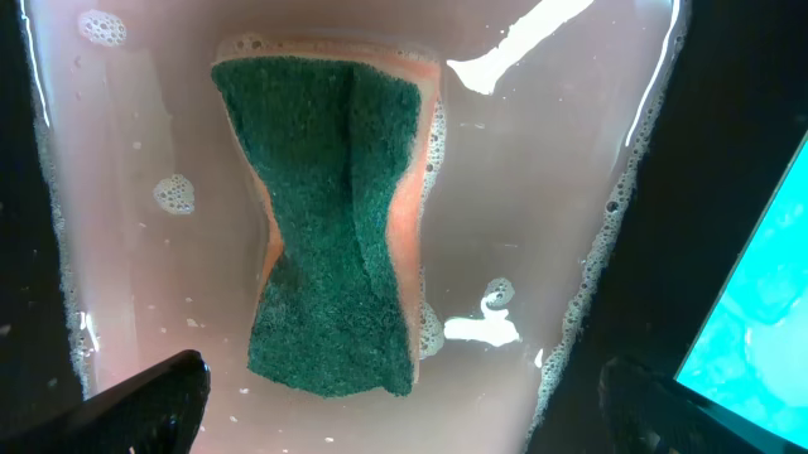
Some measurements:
### Which direction and how far sideways to align the fingertips with the sponge at [330, 100]? Use cm.
1.5cm to the left

### From the fingertips, how far forward (along the gripper axis) is the sponge at [330, 100]? Use cm.
about 2.0cm

